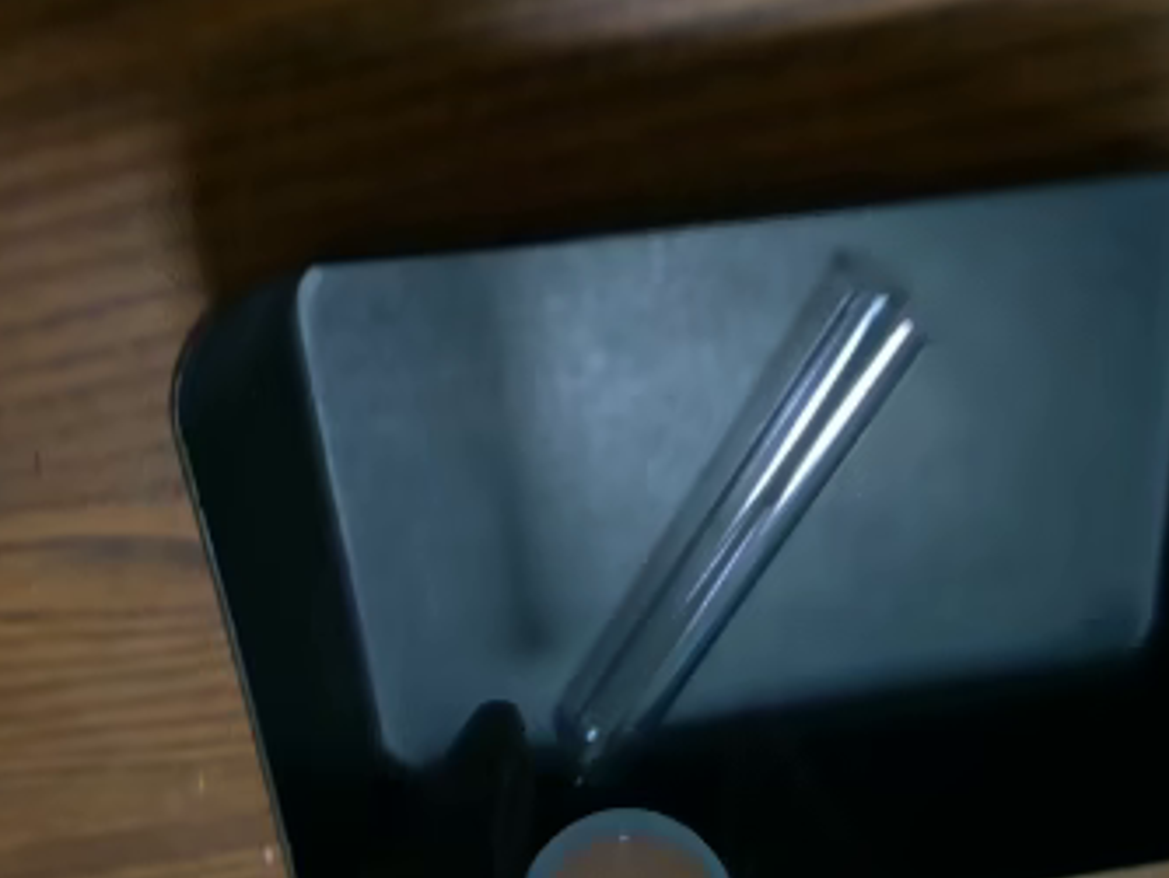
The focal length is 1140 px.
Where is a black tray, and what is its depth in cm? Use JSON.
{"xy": [1034, 645], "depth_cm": 23.4}
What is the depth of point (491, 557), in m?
0.211
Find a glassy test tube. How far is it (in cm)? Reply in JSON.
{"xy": [838, 369], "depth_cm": 20.6}
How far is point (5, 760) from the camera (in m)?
0.214
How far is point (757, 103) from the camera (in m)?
0.187
